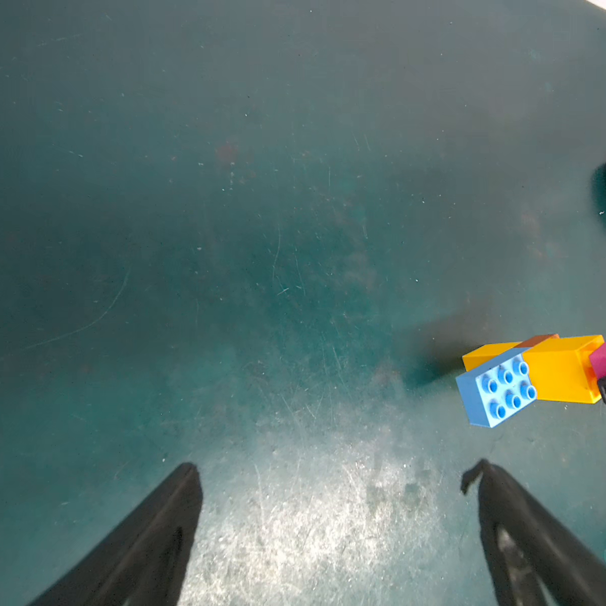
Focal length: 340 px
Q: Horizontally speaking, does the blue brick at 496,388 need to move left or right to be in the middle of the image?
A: Left.
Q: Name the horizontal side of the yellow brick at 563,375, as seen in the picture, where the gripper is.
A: Left.
